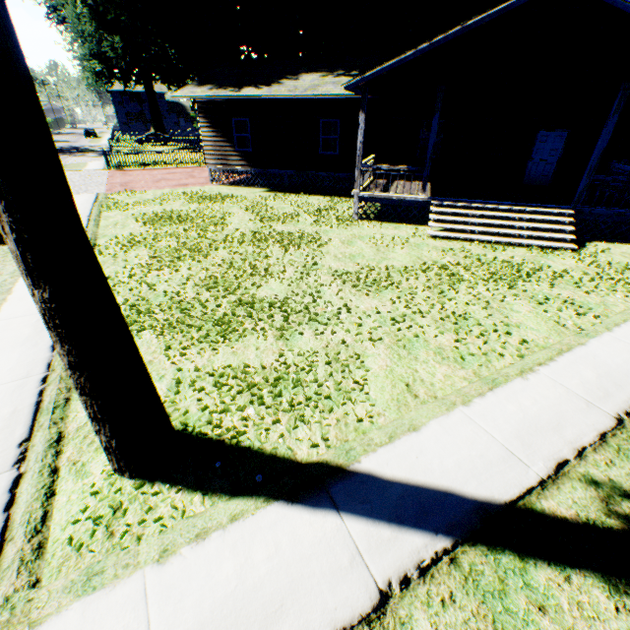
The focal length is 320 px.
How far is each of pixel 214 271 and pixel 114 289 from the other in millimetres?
2358

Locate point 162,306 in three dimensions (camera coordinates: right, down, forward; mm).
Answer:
(-3319, -183, 6875)

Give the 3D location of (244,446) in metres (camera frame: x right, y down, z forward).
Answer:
(-0.88, 1.64, 3.92)

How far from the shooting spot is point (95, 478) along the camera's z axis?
3609mm

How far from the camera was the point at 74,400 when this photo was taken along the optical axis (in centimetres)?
461

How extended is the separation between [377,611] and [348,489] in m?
1.01

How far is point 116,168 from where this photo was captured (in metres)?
24.6

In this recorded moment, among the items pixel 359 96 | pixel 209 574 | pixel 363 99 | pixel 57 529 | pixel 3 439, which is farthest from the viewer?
pixel 359 96

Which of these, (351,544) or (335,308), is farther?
(335,308)

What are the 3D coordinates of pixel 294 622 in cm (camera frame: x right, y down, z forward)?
(-16, 246, 252)

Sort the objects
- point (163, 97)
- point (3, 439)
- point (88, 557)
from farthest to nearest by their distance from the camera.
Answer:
point (163, 97) > point (3, 439) > point (88, 557)

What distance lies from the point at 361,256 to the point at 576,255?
671 cm

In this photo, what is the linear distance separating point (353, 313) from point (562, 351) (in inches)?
148

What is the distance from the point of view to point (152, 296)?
729 centimetres

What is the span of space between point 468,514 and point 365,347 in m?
2.96

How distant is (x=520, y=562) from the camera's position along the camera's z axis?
287 centimetres

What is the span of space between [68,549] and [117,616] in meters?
0.92

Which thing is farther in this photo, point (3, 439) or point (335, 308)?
point (335, 308)

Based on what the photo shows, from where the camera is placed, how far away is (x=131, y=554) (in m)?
2.90

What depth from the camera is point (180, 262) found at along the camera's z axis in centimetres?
905

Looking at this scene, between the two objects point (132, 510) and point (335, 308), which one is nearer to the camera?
point (132, 510)

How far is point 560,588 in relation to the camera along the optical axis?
107 inches

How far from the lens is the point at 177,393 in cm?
471
